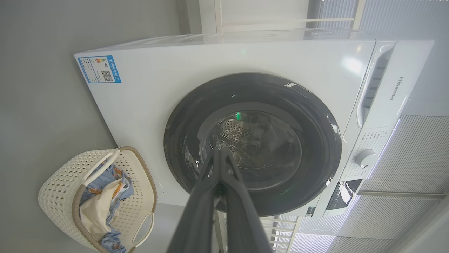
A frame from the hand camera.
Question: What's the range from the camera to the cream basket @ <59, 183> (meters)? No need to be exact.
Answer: ~0.36 meters

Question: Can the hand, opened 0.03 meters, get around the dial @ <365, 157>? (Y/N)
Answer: N

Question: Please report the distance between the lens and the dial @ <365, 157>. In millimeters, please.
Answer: ~467 millimeters

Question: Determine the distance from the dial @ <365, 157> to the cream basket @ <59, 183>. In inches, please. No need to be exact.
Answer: ~30 inches

